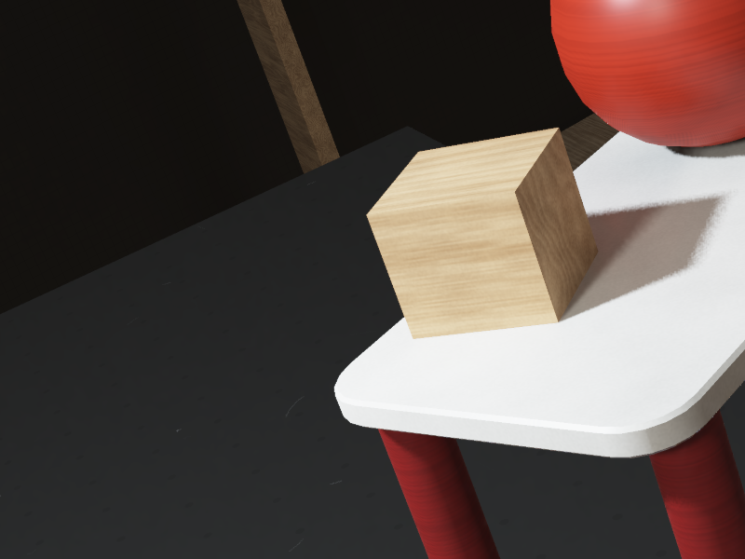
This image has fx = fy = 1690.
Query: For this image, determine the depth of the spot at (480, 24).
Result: Approx. 355.1 cm
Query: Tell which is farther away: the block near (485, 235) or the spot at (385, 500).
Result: The spot at (385, 500)
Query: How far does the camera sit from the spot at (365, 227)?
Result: Approx. 118.4 cm
